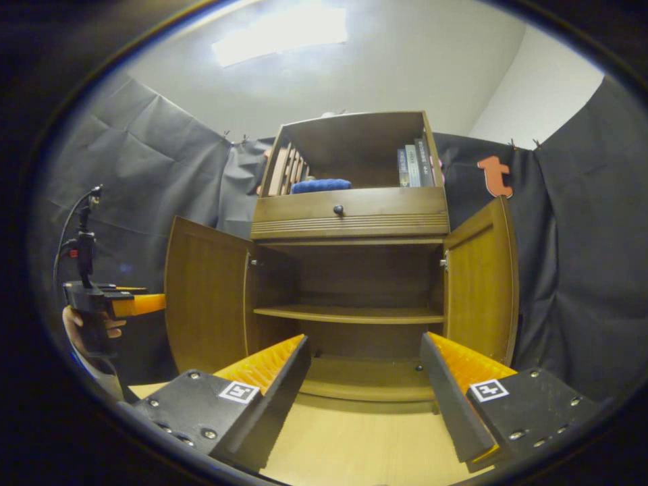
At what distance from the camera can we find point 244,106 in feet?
5.46

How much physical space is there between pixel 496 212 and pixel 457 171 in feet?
2.88

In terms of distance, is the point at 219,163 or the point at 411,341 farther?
the point at 219,163

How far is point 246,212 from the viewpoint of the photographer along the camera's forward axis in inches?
41.38

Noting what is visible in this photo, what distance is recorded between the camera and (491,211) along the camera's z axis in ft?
0.77

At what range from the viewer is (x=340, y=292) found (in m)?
0.88

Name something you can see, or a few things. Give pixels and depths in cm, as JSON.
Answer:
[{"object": "upright shoe cabinet", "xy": [351, 212], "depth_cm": 55.7}]

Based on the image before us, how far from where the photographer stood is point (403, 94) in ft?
5.11

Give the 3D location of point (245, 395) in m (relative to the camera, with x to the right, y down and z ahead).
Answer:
(-0.036, 0.068, 0.063)

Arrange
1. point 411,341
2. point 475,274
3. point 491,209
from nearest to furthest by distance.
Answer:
point 491,209 < point 475,274 < point 411,341

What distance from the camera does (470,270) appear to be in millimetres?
323

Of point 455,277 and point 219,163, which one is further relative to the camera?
point 219,163

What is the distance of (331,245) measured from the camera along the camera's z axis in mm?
571

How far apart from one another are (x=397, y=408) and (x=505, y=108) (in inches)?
93.61

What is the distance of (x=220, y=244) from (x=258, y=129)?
213.6 centimetres

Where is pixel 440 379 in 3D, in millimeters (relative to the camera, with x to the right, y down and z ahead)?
(59, 86, 84)

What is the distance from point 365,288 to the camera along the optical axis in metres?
0.86

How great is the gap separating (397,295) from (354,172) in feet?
2.29
